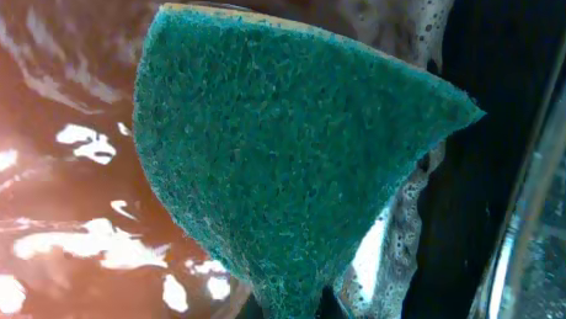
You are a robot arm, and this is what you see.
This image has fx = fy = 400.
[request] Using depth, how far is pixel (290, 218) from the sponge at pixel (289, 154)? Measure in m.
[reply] 0.012 m
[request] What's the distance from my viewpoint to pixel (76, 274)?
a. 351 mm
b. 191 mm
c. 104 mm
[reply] c.
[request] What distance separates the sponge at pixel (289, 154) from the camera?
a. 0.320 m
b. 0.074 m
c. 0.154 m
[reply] b.
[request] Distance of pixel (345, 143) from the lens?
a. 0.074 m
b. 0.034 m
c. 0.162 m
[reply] a.
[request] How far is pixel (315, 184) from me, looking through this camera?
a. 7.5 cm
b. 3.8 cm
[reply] a.
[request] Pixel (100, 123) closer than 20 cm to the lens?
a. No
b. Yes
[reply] b.
